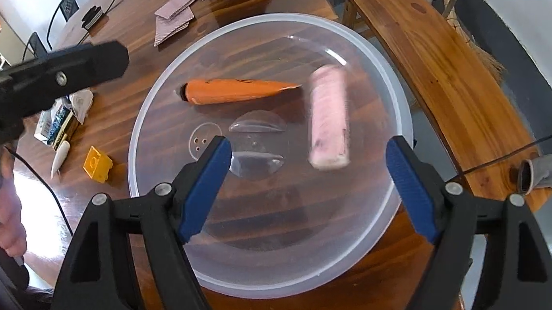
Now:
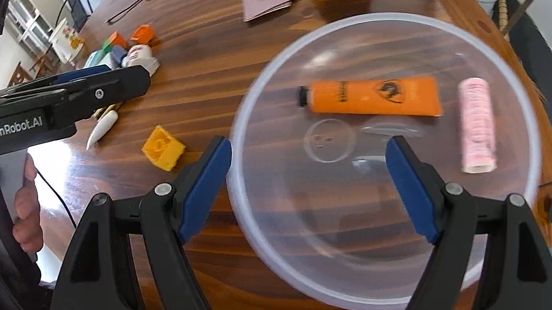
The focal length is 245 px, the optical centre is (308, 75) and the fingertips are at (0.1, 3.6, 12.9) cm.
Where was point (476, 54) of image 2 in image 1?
[341, 43]
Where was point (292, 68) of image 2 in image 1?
[179, 80]
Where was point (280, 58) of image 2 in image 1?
[164, 75]
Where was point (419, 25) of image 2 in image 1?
[287, 23]
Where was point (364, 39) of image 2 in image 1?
[241, 44]
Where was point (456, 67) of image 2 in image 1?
[323, 58]
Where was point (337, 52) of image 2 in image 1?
[217, 60]
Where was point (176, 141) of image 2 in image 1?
[106, 157]
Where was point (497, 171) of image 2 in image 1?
[358, 164]
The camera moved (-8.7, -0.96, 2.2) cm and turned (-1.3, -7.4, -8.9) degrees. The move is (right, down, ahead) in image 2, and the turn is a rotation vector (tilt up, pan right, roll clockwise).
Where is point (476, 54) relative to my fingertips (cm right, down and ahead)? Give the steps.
Same point in image 1: (341, 43)
Lens distortion: too large to triangulate
Estimated depth ≈ 16.6 cm
Right of the camera ≈ 13.8 cm
Down from the camera ≈ -1.7 cm
From the fingertips = (right, down, depth) − fingertips = (13.8, -1.7, 16.6) − (0.1, 3.6, 12.9) = (13.7, -5.3, 3.7) cm
Between the fingers? no
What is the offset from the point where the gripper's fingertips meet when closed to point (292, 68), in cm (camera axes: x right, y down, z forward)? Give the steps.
Same point in image 1: (179, 80)
Lens distortion: too large to triangulate
Estimated depth ≈ 20.4 cm
Right of the camera = (x − centre x) × depth ÷ focal length = (292 − 308) × 20.4 ÷ 245 = -1.3 cm
Down from the camera = (y − centre y) × depth ÷ focal length = (68 − 75) × 20.4 ÷ 245 = -0.6 cm
From the fingertips = (right, down, depth) − fingertips = (-1.3, -0.6, 20.4) − (0.1, 3.6, 12.9) = (-1.4, -4.2, 7.5) cm
Between the fingers? no
